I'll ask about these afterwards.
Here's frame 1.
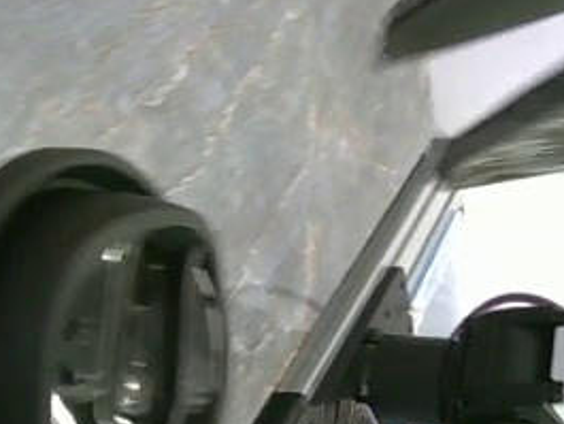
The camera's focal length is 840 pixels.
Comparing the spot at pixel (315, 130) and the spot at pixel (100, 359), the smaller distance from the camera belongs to the spot at pixel (100, 359).
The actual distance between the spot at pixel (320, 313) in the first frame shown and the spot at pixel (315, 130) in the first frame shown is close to 112 millimeters.
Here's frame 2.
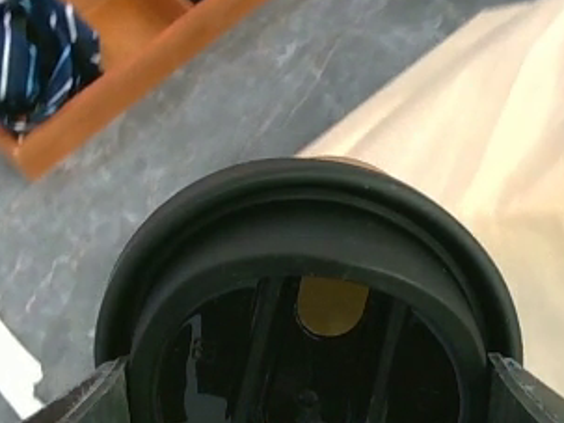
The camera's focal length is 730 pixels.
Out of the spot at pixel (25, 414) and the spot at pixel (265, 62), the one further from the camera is the spot at pixel (265, 62).
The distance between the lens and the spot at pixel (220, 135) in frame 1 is 412 millimeters.
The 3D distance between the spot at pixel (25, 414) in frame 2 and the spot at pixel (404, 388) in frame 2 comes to 417 millimeters.
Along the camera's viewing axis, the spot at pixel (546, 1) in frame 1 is 165 millimeters out.
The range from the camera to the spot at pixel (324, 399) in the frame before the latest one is 513 millimeters.
